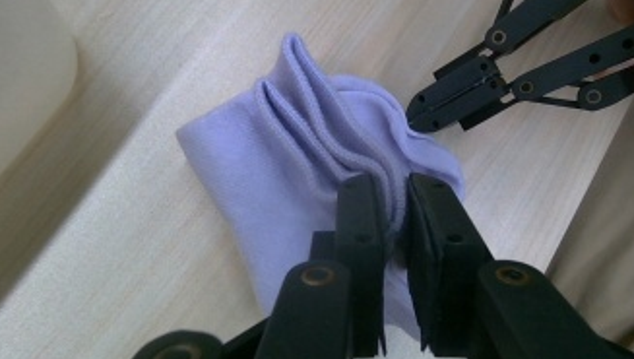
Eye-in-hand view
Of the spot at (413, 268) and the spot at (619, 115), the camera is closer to the spot at (413, 268).
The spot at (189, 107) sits 166 mm from the camera.
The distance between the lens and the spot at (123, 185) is 159 mm.
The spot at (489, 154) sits 197 mm from the camera.
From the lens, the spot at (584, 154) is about 210 mm away.
